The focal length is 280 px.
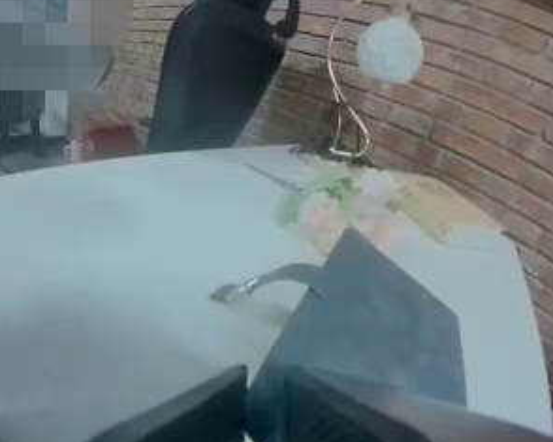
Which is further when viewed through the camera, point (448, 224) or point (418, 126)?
point (418, 126)

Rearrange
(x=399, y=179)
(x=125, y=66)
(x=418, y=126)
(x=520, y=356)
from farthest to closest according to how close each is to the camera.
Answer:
(x=125, y=66) → (x=418, y=126) → (x=399, y=179) → (x=520, y=356)

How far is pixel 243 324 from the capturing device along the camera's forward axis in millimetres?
206

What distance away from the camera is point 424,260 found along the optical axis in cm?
36.8

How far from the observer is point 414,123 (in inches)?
26.34

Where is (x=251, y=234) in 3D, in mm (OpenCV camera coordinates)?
(-28, 15, 314)

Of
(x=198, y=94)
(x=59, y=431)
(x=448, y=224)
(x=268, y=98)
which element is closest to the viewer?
(x=59, y=431)

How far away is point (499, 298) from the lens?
1.092 ft

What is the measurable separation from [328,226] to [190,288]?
152 mm

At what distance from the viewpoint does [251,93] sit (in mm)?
678

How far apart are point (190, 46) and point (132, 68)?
128.1cm

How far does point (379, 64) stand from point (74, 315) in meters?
0.60

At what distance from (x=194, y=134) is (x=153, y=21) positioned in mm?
1100

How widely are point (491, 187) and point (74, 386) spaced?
81.2cm

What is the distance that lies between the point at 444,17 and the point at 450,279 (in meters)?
0.64

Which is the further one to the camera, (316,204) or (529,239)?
(529,239)

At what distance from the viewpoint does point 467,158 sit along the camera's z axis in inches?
24.24

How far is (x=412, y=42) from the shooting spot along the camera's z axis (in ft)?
1.51

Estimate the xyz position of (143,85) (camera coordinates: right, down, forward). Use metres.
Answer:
(-0.679, -0.701, 1.303)

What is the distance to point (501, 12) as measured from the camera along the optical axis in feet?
1.55

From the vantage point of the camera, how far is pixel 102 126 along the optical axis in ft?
4.32

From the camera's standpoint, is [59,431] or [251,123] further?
[251,123]

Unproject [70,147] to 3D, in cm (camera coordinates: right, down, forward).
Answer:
(-136.9, -49.5, 161.3)
